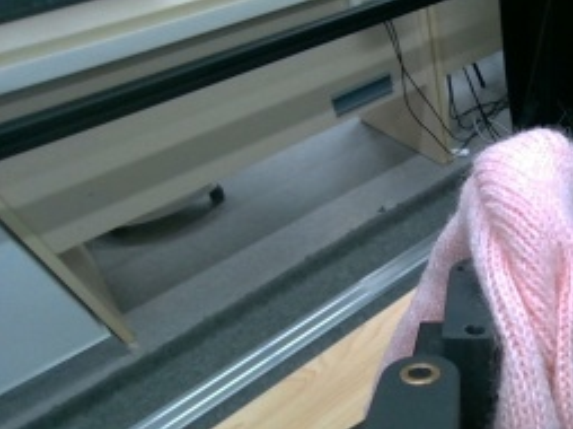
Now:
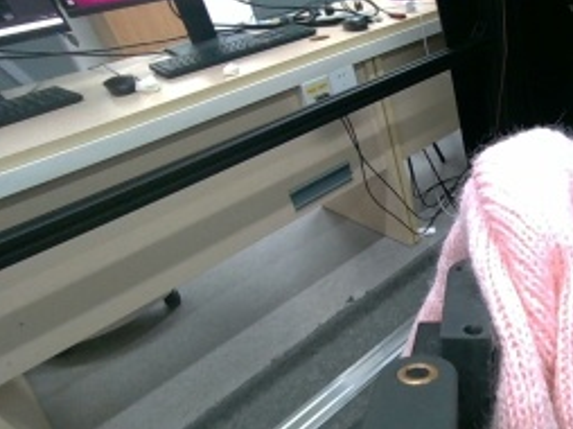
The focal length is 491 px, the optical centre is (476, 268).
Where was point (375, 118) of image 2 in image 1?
[419, 30]
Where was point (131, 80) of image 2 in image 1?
out of view
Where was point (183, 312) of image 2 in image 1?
[226, 208]
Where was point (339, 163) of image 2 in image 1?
[381, 73]
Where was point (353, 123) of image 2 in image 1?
[397, 32]
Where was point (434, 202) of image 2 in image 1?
[470, 124]
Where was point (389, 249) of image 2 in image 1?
[422, 166]
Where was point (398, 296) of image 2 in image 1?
[427, 210]
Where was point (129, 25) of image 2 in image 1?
out of view
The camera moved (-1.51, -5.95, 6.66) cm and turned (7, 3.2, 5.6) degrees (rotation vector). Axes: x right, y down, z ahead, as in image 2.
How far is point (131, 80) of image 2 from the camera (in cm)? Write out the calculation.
In image 1: out of view, so can't triangulate
Depth by eye ≈ 110.5 cm
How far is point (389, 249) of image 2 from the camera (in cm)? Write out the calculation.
In image 1: (422, 166)
Lens distortion: small
Corrected for the turn = (422, 166) rotated by (-7, -3.2, -5.6) degrees = (388, 234)
Parallax in y = 234 - 249 = -15 px
Pixels from centre = 234 - 268 = -34 px
Depth = (focal length * move down - pixels from centre * move ahead) / parallax = (491 * (-5.95) - (-34) * 6.66) / (-15) = (-2921.45 - (-226.44)) / (-15) = -2695.01 / (-15) = 179.7 cm
